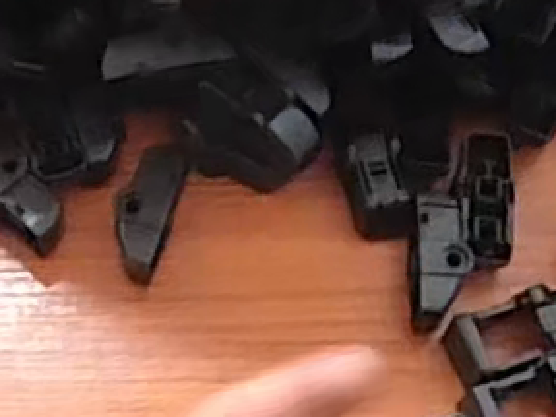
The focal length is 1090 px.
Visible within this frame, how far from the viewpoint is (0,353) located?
340 mm

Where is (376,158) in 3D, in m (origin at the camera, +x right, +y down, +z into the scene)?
(0.033, -0.017, 0.364)

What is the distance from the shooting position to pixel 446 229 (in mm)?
353

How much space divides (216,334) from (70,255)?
0.183 feet

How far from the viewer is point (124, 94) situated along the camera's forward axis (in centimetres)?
36.2

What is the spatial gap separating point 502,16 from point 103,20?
140 mm

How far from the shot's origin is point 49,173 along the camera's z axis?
353 millimetres

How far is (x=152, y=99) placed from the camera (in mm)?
366

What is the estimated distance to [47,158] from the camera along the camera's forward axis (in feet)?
1.163

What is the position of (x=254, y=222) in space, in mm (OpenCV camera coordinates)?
(-8, 4, 368)

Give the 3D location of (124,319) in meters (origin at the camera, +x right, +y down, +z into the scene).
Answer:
(-0.049, 0.035, 0.348)

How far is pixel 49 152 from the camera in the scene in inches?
13.98

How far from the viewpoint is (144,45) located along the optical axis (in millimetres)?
355

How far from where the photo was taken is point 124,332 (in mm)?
346
